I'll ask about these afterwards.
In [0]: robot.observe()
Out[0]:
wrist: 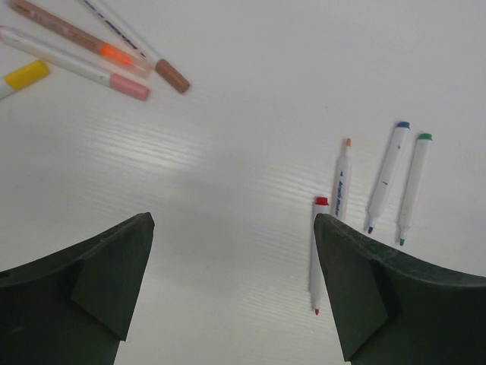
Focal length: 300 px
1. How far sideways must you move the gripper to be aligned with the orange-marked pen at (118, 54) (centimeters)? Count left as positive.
+10
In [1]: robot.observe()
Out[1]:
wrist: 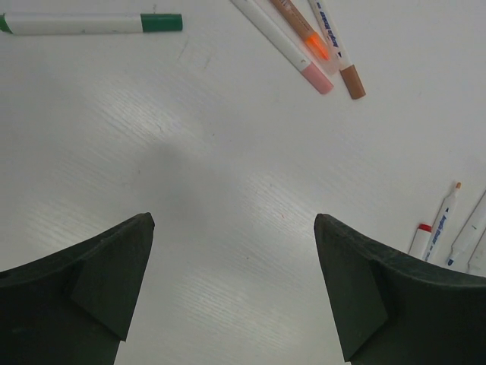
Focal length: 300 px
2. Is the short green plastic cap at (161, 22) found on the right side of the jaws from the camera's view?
No.
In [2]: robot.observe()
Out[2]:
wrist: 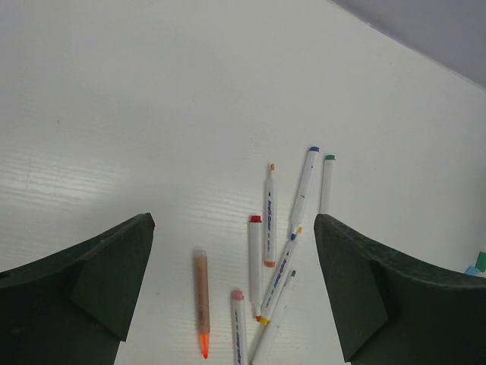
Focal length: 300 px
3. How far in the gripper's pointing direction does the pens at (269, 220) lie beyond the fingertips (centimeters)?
9
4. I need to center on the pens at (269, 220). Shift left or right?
right
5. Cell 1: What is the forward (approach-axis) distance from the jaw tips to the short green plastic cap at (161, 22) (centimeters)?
15
